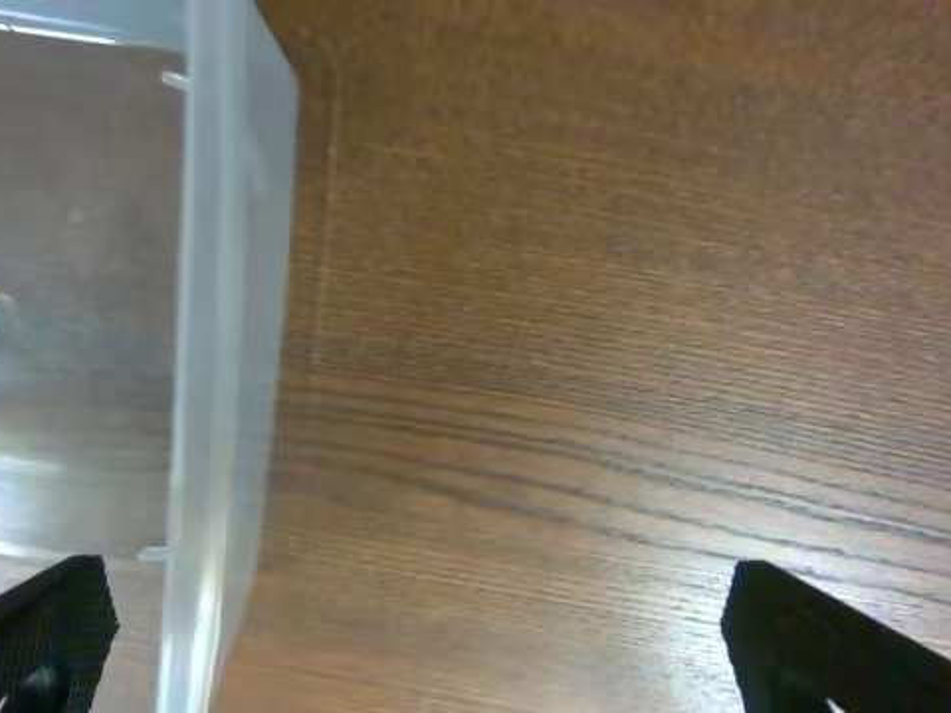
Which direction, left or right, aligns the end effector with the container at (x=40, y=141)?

Left.

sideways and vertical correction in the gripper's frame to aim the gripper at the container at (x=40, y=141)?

0.108 m to the left, then 0.050 m up.

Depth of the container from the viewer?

About 0.185 m.

